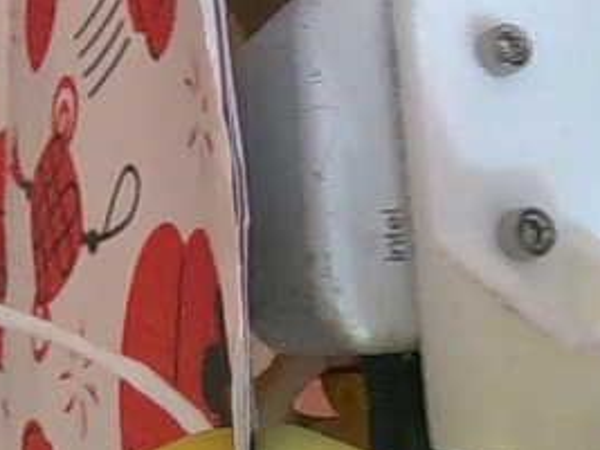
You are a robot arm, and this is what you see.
Point (493, 291) is at a depth of 9 cm.
Point (452, 284) is at a depth of 9 cm.
Point (286, 158) is at a depth of 10 cm.
Point (535, 221) is at a depth of 9 cm.
Point (311, 340) is at a depth of 10 cm.
